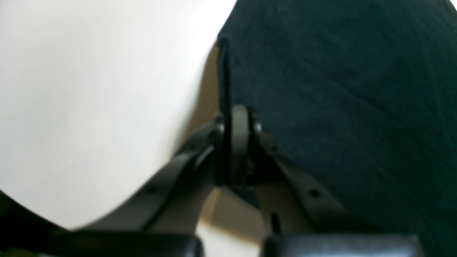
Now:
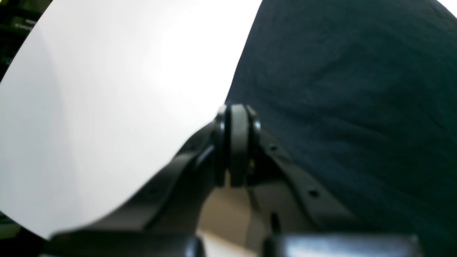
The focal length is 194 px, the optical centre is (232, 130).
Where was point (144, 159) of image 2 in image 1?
[72, 75]
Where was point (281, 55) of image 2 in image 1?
out of view
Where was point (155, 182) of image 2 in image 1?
on the gripper
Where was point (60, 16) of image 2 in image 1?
out of view
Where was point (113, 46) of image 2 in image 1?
out of view
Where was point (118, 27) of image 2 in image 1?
out of view
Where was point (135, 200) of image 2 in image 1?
on the gripper
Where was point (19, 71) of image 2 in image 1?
out of view
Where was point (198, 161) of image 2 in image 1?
on the gripper
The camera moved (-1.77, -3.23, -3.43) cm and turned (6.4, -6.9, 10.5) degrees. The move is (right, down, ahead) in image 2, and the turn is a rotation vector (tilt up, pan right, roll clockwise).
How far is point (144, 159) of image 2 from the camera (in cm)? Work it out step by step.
Match in image 1: (72, 75)
Lens distortion: small
Corrected for the turn = (72, 75) rotated by (-6.4, 6.9, -10.5) degrees = (105, 126)
Shift in x = 105 - 144 = -39 px
Pixels from centre = 105 - 232 = -127 px
Depth = (focal length × move right - pixels from centre × move ahead) / shift = (194 × (-1.77) - (-127) × (-3.43)) / (-39) = (-343.38 - 435.61) / (-39) = -778.99 / (-39) = 20.0 cm
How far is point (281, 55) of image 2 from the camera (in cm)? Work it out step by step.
Match in image 1: out of view, so can't triangulate
Depth ≈ 24.0 cm
